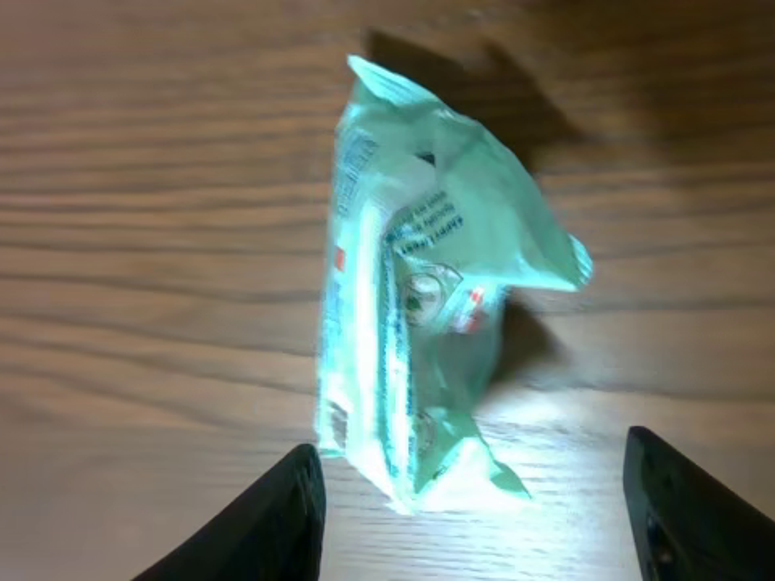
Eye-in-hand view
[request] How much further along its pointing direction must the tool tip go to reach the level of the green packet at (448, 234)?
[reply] around 1.4 in
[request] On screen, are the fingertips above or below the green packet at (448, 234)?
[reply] below
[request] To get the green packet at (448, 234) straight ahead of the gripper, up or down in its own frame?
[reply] up
